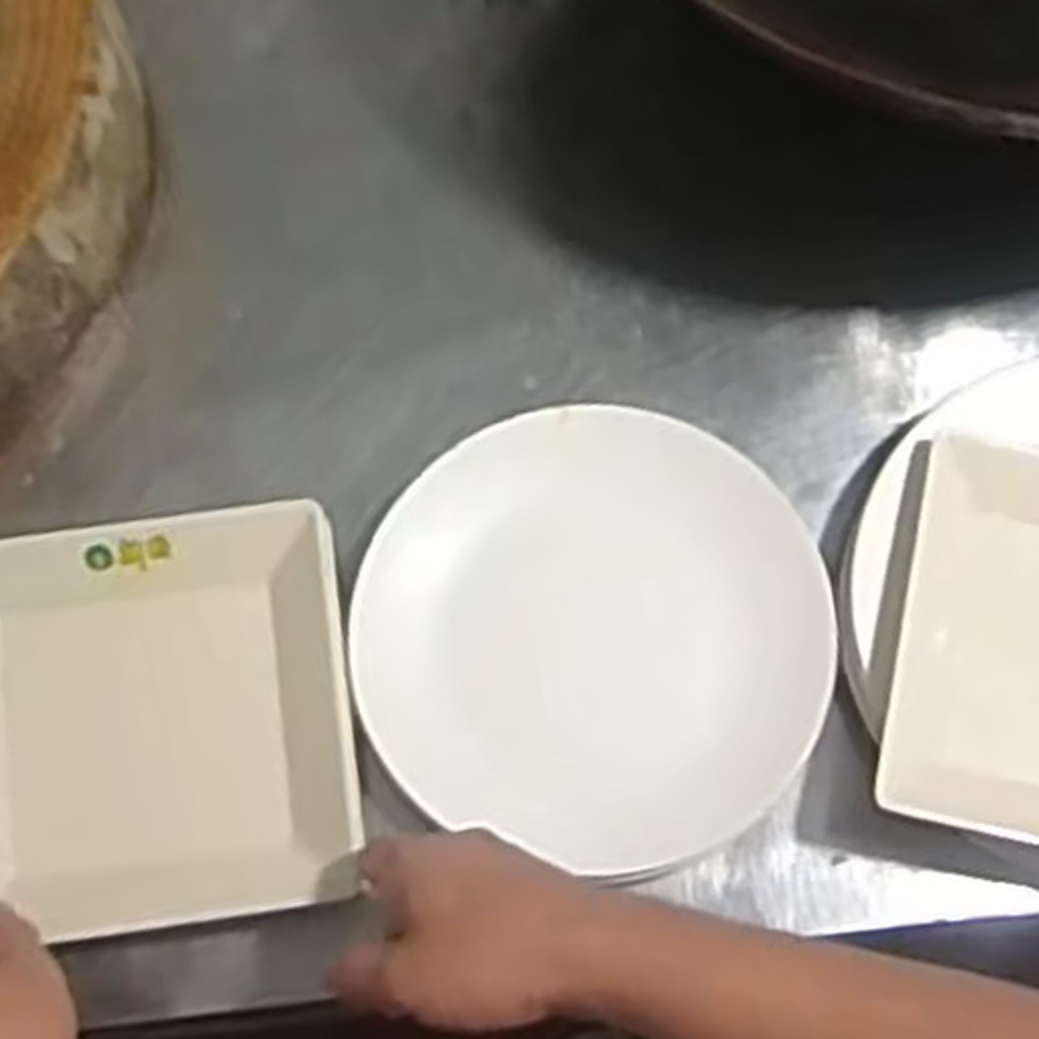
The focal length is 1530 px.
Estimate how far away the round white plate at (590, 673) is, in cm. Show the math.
Edges: (345, 641), (837, 641)
True size ~ 23.6 cm
Size in pixels = 837 - 345 = 492 px
Distance = focal length * true size / size in pixels = 1530 * 23.6 / 492 = 73.4 cm
